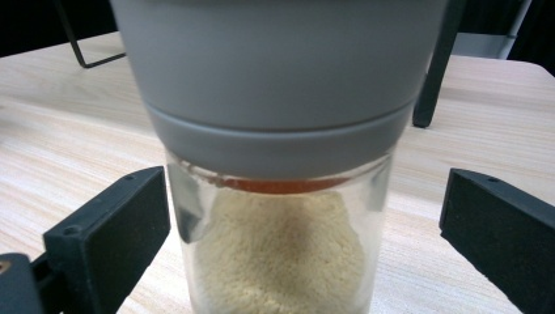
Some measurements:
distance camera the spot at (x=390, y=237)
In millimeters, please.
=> Looking through the camera, the spot at (x=390, y=237) is about 200 millimetres away.
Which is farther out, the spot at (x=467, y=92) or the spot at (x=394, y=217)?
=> Comparing how far the spot at (x=467, y=92) and the spot at (x=394, y=217) are from the camera, the farther is the spot at (x=467, y=92).
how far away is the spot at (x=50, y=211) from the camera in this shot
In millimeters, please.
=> The spot at (x=50, y=211) appears at a camera distance of 220 millimetres.
